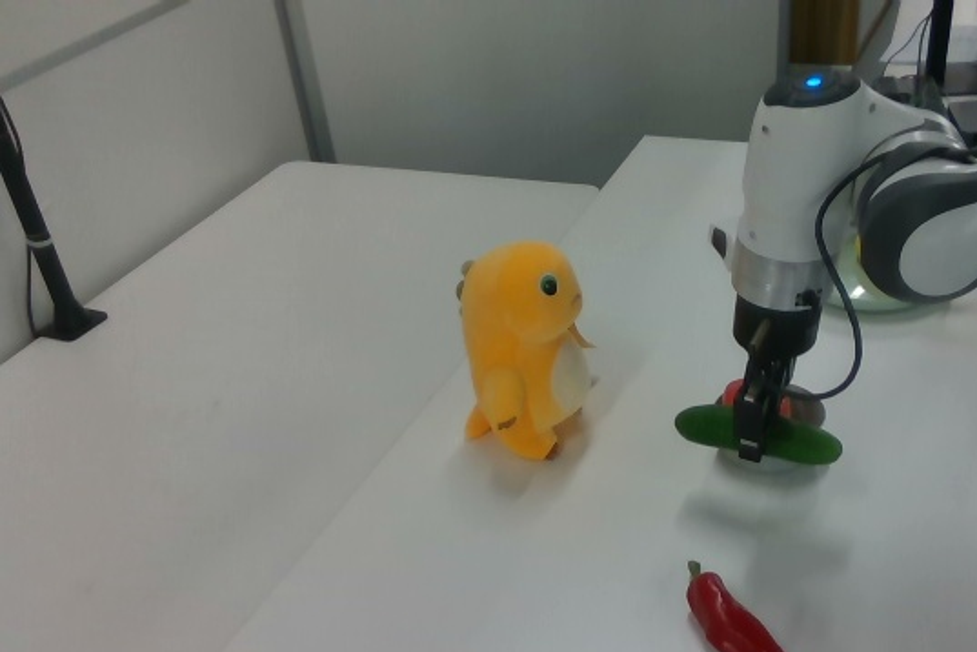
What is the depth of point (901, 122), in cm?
84.4
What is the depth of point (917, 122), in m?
0.85
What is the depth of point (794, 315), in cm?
93.5
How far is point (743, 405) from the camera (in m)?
0.97
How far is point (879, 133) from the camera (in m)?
0.85
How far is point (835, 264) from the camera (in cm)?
91.4
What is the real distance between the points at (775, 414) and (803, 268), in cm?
21.4
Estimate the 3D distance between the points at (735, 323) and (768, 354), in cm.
4.1
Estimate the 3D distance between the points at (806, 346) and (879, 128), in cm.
19.9
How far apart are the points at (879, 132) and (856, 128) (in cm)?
2.4
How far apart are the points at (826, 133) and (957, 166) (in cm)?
9.7
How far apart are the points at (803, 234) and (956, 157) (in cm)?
12.5
